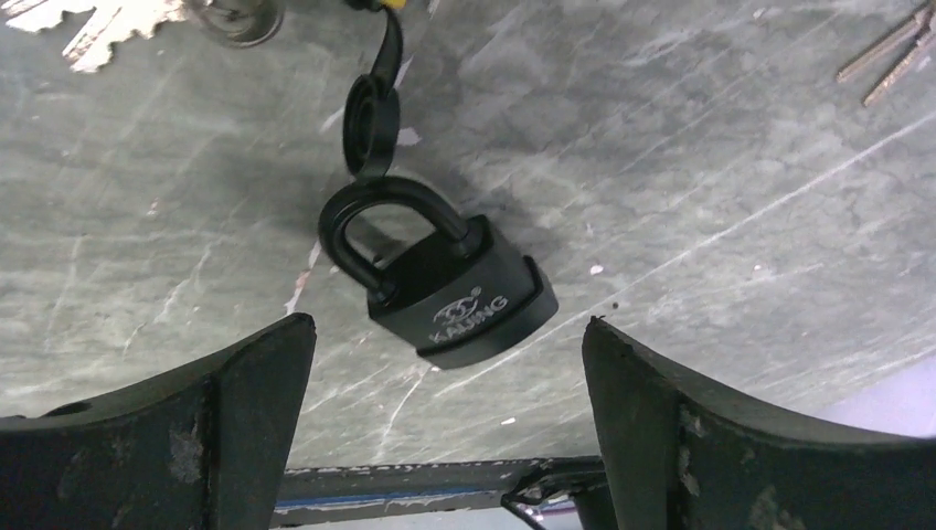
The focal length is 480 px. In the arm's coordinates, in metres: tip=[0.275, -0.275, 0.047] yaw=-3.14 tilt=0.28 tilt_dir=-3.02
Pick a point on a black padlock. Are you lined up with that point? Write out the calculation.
Black padlock: pixel (458, 293)
Going straight down, the gripper lands at: (438, 293)
Offset right in the picture: about 0.007 m
Offset up in the picture: about 0.000 m
Picture right, in the arm's axes = (cos(yaw), sin(yaw)) = (cos(-3.14), sin(-3.14)) = (-1.000, -0.002)
Picture up, in the arm's axes = (-sin(yaw), cos(yaw)) = (0.002, -1.000)
Move = offset right * picture right + offset up * picture up = 0.007 * (-1.000, -0.002) + 0.000 * (0.002, -1.000) = (-0.007, 0.000) m
Goal = tip + move = (0.275, -0.275) + (-0.007, 0.000) = (0.268, -0.275) m
Length of the move = sqrt((-0.007)^2 + 0.000^2) = 0.007 m
Lined up (within 0.02 m)? 0.007 < 0.02, so yes
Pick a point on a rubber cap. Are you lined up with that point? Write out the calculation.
Rubber cap: pixel (371, 110)
Going straight down, the gripper lands at: (438, 293)
Offset right in the picture: about -0.012 m
Offset up in the picture: about 0.069 m
Picture right, in the arm's axes = (cos(yaw), sin(yaw)) = (cos(-3.14), sin(-3.14)) = (-1.000, -0.002)
Picture up, in the arm's axes = (-sin(yaw), cos(yaw)) = (0.002, -1.000)
Move = offset right * picture right + offset up * picture up = -0.012 * (-1.000, -0.002) + 0.069 * (0.002, -1.000) = (0.012, -0.069) m
Goal = tip + move = (0.275, -0.275) + (0.012, -0.069) = (0.287, -0.344) m
Length of the move = sqrt(0.012^2 + (-0.069)^2) = 0.070 m
Lined up (within 0.02 m)? 0.070 >= 0.02, so no
